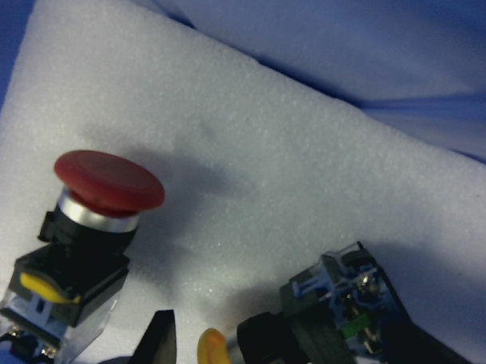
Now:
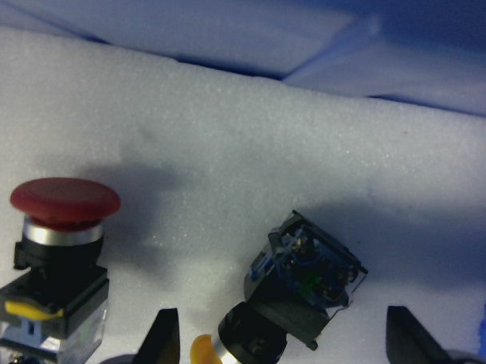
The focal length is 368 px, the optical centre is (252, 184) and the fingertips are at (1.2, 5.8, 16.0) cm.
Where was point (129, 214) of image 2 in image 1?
[167, 208]
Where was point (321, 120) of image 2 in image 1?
[393, 161]
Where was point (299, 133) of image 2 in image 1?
[366, 169]
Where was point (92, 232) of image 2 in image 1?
[128, 222]
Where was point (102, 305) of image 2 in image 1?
[115, 295]
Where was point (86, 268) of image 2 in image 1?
[112, 257]
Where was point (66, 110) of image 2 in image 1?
[130, 85]
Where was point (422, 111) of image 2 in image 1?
out of view
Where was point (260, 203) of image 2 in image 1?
[305, 231]
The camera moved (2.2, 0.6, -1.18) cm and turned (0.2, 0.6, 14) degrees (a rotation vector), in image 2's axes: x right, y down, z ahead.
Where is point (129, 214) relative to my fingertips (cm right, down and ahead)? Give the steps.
In image 1: (167, 208)
Lens distortion: small
Without the rotation = (167, 208) rotated by (-0.2, -0.6, -14) degrees = (171, 230)
Parallax in x = 171 - 129 = 42 px
Pixels from centre = 171 - 252 = -81 px
Depth = (focal length * move right - pixels from centre * move ahead) / parallax = (368 * 2.2 - (-81) * (-1.18)) / 42 = (809.6 - 95.58) / 42 = 714.02 / 42 = 17.0 cm
Right of the camera = (x - centre x) * depth / focal length = (129 - 252) * 17.0 / 368 = -5.7 cm
Down from the camera = (y - centre y) * depth / focal length = (214 - 184) * 17.0 / 368 = 1.4 cm
From the fingertips = (right, down, depth) - fingertips = (-5.7, 1.4, 17.0) - (1.2, 5.8, 16.0) = (-6.9, -4.4, 1.0) cm
Is that point where the fingertips would close? no
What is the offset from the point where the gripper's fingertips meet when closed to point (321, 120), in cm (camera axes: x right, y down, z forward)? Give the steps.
In image 1: (393, 161)
Lens distortion: small
Without the rotation = (393, 161) rotated by (-0.2, -0.6, -14) degrees = (379, 130)
Parallax in x = 379 - 321 = 58 px
Pixels from centre = 379 - 252 = 127 px
Depth = (focal length * move right - pixels from centre * move ahead) / parallax = (368 * 2.2 - 127 * (-1.18)) / 58 = (809.6 - (-149.86)) / 58 = 959.46 / 58 = 16.5 cm
Right of the camera = (x - centre x) * depth / focal length = (321 - 252) * 16.5 / 368 = 3.1 cm
Down from the camera = (y - centre y) * depth / focal length = (120 - 184) * 16.5 / 368 = -2.9 cm
From the fingertips = (right, down, depth) - fingertips = (3.1, -2.9, 16.5) - (1.2, 5.8, 16.0) = (1.9, -8.7, 0.5) cm
Is that point where the fingertips would close? no
